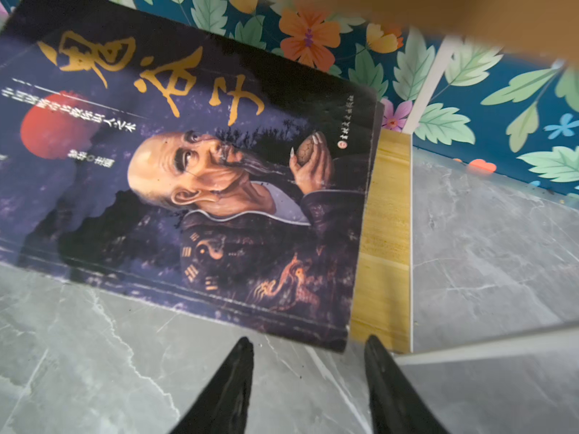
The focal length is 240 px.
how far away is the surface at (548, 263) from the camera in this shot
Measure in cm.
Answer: Approx. 22.7 centimetres.
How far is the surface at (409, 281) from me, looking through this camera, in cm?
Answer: Approx. 17.5 centimetres.
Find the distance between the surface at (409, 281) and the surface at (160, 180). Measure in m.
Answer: Approx. 0.171 metres.
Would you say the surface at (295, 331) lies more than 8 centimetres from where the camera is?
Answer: Yep.
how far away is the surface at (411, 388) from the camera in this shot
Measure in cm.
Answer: Approx. 6.8 centimetres.
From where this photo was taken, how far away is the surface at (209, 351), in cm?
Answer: Approx. 18.4 centimetres.
